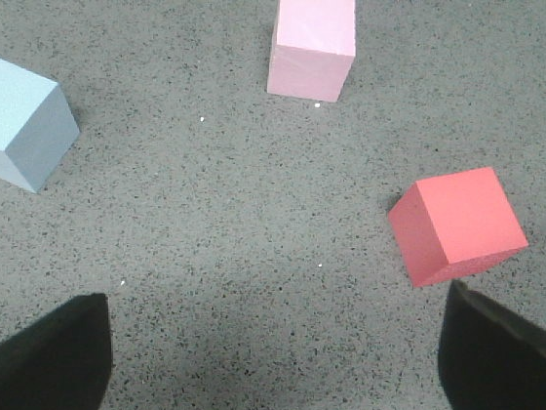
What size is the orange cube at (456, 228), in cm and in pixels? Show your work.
Actual span ≈ 7.6 cm
Endpoints: (438, 177), (473, 272)
Span in pixels = √((473 − 438)² + (272 − 177)²) = 101 px
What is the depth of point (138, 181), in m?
0.370
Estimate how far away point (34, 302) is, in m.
0.324
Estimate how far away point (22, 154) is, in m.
0.321
